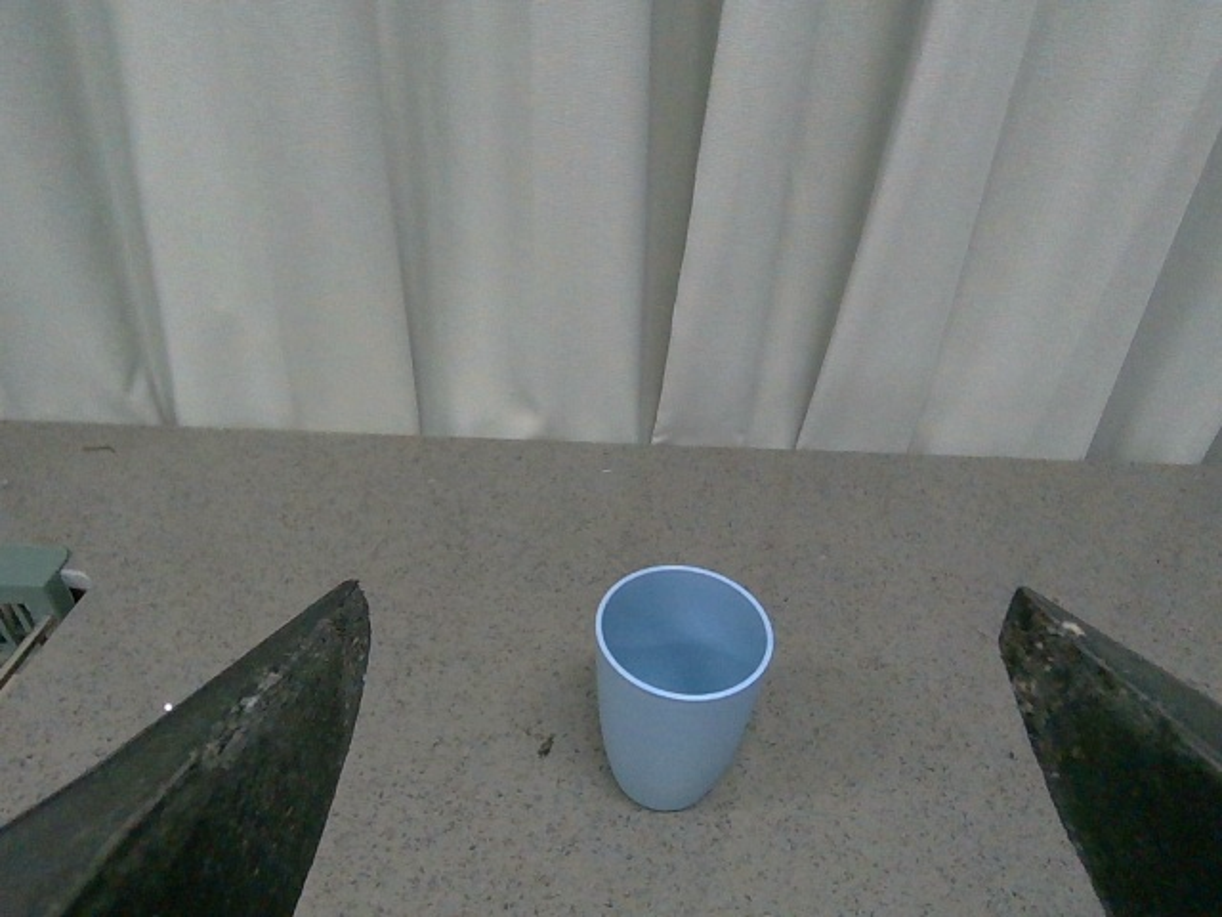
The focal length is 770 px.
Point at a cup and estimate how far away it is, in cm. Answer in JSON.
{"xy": [684, 635], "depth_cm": 38.6}
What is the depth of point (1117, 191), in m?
0.553
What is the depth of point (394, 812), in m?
0.363
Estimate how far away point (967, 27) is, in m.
0.487
